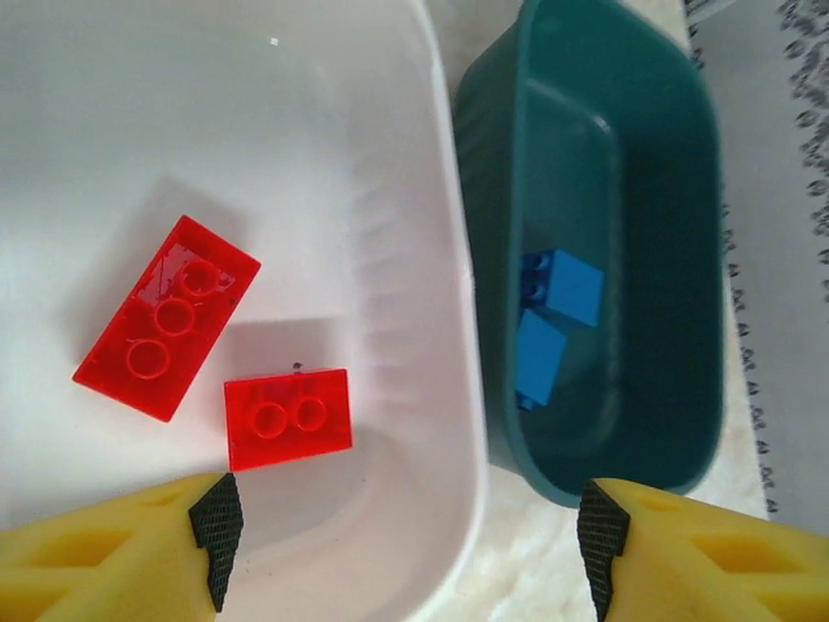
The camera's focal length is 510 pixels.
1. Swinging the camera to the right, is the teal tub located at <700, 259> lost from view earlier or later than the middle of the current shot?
Later
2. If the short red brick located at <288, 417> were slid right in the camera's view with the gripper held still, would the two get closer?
Yes
